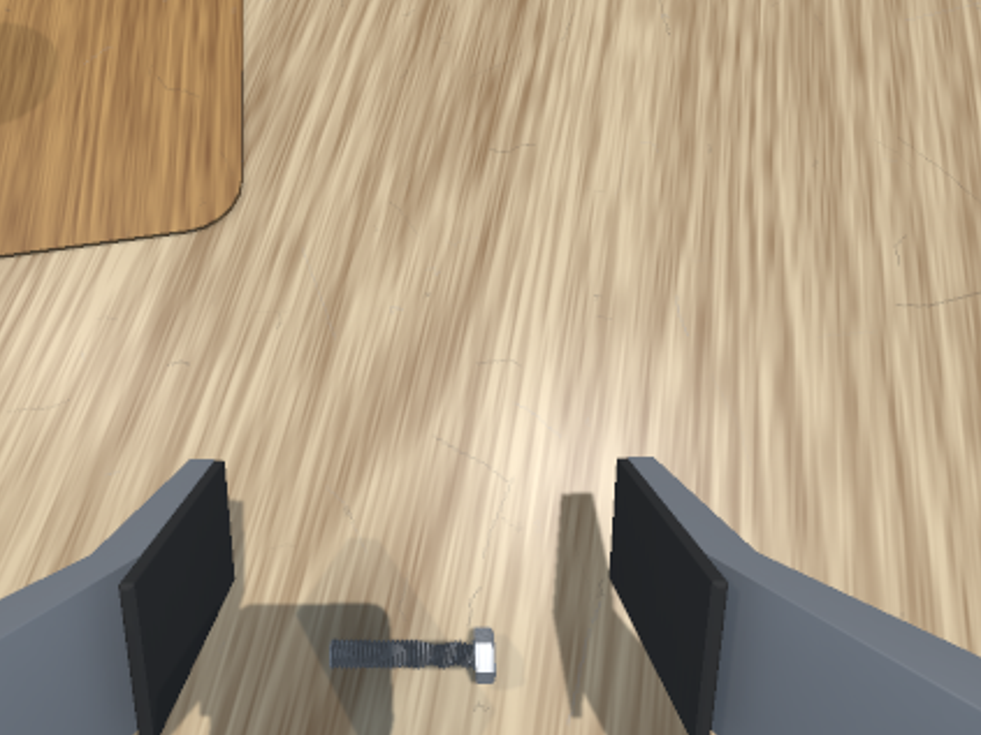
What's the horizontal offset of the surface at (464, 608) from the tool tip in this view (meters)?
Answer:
right 0.009
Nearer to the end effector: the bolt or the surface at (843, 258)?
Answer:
bolt
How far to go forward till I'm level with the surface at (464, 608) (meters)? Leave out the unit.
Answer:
0.009
